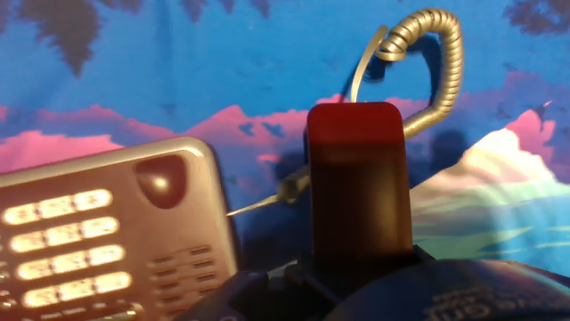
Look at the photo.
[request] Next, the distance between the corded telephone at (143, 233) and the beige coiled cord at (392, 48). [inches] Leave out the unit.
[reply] 7.8
